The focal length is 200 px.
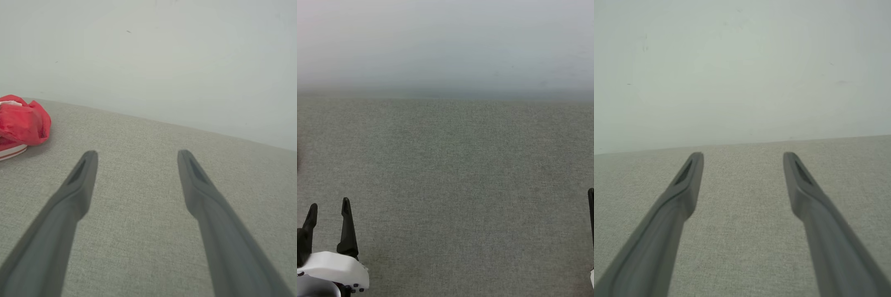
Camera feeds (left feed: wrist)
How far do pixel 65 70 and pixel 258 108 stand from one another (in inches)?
23.81

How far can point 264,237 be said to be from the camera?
24.4 centimetres

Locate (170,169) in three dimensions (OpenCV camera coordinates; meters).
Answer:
(0.032, 0.033, 0.315)

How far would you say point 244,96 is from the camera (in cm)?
60.0

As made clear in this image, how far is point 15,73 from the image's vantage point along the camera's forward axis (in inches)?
24.92

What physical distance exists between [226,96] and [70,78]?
482 mm

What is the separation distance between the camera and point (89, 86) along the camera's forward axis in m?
0.63

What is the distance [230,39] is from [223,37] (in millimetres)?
19

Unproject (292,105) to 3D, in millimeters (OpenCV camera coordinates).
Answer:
(429, -129, 600)

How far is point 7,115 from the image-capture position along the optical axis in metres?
0.25

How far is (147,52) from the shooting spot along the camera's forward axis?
56.1 cm

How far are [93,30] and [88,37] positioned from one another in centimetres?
2.5

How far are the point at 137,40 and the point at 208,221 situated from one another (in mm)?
576

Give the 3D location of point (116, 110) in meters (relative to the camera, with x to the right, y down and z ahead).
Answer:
(-0.108, -0.125, 0.667)

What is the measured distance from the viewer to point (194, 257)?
21.1 cm

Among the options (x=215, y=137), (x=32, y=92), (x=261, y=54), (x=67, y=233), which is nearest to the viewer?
(x=67, y=233)

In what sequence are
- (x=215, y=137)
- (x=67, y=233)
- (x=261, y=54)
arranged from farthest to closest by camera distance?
(x=261, y=54) > (x=215, y=137) > (x=67, y=233)

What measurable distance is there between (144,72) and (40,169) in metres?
0.43

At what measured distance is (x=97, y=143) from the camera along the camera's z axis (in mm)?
342

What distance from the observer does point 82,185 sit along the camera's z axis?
82 millimetres

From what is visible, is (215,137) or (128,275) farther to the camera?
(215,137)

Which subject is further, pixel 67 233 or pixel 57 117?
pixel 57 117
